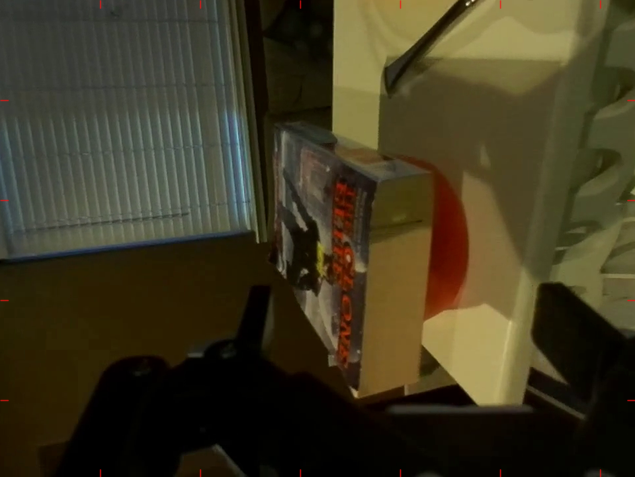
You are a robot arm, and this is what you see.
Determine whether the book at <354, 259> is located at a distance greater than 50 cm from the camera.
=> no
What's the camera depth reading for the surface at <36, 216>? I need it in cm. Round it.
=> 220
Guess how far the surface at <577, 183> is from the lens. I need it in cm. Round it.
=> 26
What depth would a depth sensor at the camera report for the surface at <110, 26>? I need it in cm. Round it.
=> 218
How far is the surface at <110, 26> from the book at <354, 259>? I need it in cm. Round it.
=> 238
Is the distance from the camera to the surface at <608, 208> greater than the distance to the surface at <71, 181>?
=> no
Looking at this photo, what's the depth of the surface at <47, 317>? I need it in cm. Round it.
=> 227
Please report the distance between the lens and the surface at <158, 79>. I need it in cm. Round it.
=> 228
